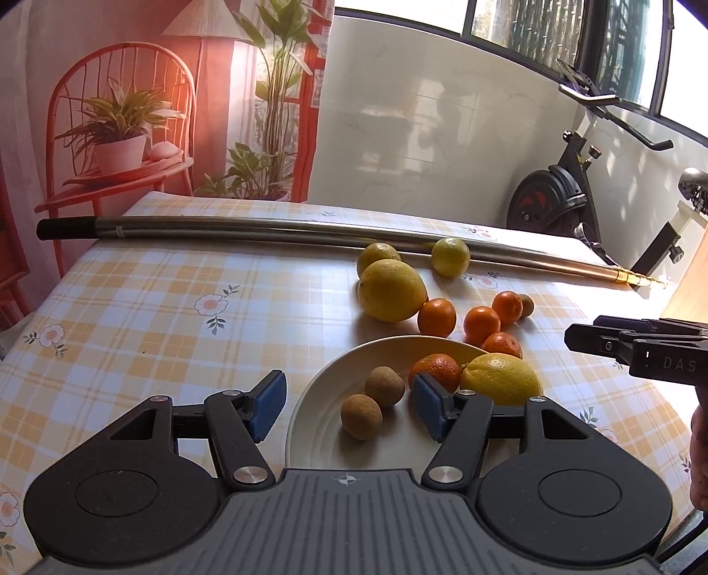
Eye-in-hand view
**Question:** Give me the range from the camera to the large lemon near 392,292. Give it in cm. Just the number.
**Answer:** 27.7

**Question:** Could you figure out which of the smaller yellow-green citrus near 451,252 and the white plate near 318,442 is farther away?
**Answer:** smaller yellow-green citrus

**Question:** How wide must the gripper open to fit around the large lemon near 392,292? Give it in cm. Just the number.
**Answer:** 5.9

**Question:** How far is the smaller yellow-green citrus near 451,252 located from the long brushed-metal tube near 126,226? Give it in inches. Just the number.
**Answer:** 15.9

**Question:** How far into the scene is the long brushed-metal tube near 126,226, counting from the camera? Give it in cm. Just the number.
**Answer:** 34.6

